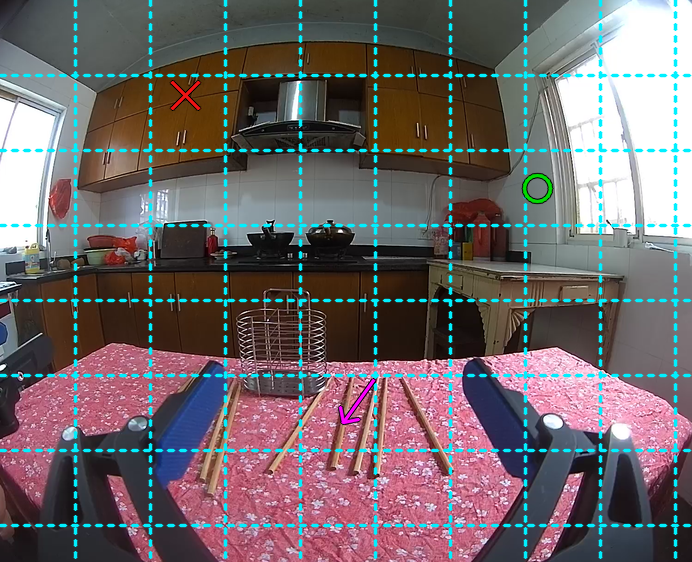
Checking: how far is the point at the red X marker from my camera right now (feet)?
5.0 ft.

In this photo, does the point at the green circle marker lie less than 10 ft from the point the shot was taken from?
Yes.

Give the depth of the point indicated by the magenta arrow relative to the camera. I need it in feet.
1.2 ft.

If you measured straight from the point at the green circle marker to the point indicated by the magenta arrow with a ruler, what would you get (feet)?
6.1 ft.

